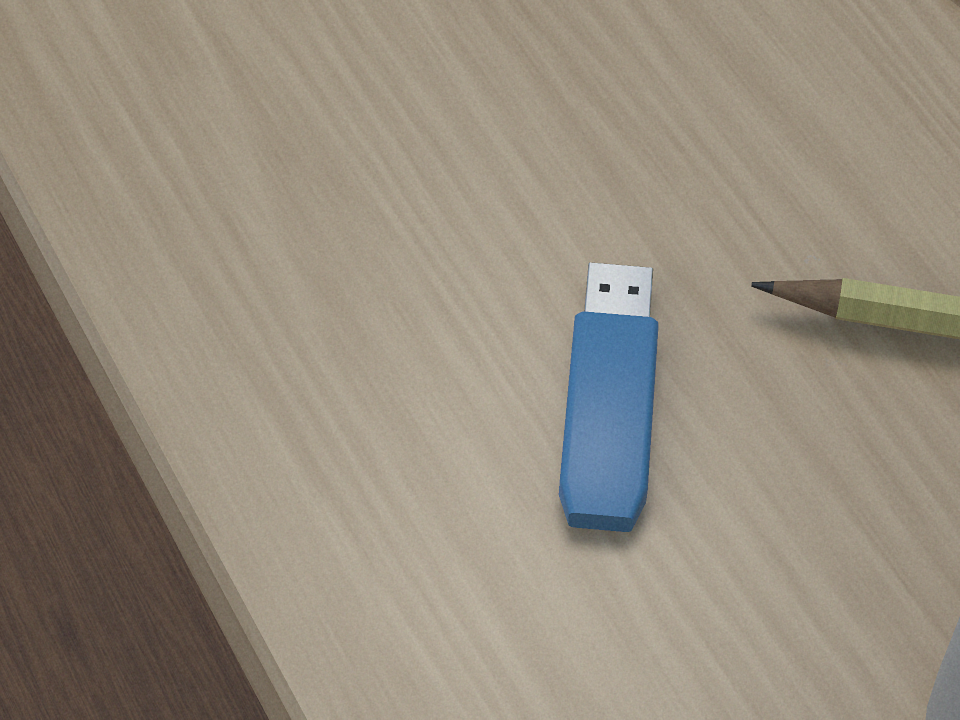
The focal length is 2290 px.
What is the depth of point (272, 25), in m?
0.461
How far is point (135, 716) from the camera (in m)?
1.078
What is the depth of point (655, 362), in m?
0.409
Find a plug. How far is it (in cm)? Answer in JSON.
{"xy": [610, 401], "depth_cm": 40.3}
